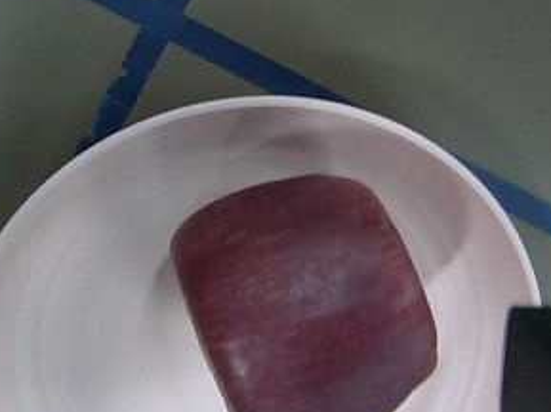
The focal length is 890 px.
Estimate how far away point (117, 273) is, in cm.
30.7
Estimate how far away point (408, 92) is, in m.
0.300
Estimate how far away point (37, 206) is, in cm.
27.5
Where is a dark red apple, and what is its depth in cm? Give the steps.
Pixel: (298, 279)
Opposite edges: (203, 346), (414, 267)
Size in pixels = sqrt((414 - 203)^2 + (346 - 267)^2) = 225 px
Real size ≈ 6.3 cm
Distance from the camera = focal length * real size / size in pixels = 890 * 6.3 / 225 = 24.9 cm
